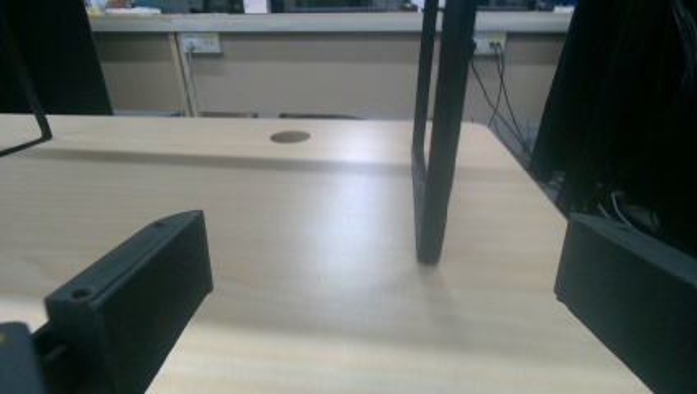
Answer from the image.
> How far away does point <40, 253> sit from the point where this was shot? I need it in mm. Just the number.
206
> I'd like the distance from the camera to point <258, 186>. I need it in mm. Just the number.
277
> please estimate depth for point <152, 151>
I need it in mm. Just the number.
346
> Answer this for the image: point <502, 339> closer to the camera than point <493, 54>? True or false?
True
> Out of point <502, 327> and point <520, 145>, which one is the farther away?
point <520, 145>
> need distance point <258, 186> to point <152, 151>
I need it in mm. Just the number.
144
